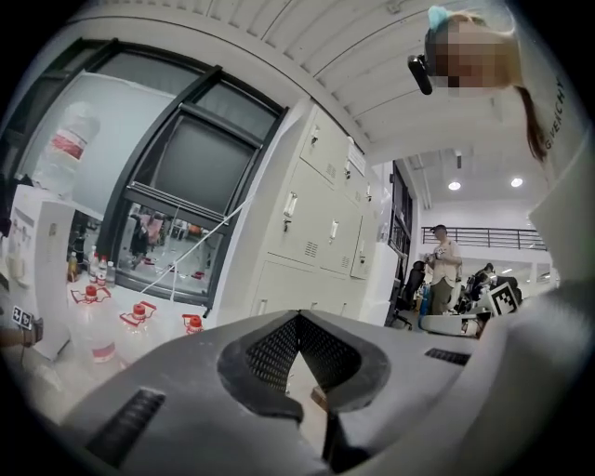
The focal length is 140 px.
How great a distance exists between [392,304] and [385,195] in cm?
154.8

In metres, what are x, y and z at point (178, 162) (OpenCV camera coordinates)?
(-1.004, -0.633, 0.890)

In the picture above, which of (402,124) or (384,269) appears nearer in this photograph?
(384,269)

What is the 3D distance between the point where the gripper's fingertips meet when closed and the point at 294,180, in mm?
564

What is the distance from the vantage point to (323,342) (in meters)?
0.076

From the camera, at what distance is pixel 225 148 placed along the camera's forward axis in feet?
3.616

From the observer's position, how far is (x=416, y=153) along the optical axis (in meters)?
1.362

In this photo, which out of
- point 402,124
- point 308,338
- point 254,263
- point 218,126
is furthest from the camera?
point 402,124

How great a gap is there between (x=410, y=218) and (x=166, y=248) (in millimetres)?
7066

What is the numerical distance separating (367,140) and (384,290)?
2.065 m

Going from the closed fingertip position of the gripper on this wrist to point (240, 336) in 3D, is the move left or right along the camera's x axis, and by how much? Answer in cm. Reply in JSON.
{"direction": "left", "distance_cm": 4.0}

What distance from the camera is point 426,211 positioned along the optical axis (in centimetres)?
513.9

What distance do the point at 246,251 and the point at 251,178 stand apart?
0.787m

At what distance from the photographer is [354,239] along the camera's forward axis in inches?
34.55

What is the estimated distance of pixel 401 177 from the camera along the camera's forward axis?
169.23 inches

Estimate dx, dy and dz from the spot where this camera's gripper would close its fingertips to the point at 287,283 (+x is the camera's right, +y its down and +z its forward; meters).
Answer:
(-0.052, 0.144, 0.472)

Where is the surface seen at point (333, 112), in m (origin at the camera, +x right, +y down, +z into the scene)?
(0.434, -1.527, 1.365)

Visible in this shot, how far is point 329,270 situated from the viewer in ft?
2.420

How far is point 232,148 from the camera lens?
3.744 ft

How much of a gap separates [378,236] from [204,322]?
1.596m

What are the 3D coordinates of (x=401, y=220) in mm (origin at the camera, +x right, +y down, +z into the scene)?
(3129, -491, 3688)

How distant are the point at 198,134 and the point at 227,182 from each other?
552 millimetres

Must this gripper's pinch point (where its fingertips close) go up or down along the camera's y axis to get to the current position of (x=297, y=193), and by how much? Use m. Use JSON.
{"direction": "up", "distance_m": 0.243}

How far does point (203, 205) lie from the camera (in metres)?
1.042

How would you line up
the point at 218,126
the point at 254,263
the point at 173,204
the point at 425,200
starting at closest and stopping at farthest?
the point at 254,263 < the point at 173,204 < the point at 218,126 < the point at 425,200

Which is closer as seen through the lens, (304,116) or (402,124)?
(304,116)
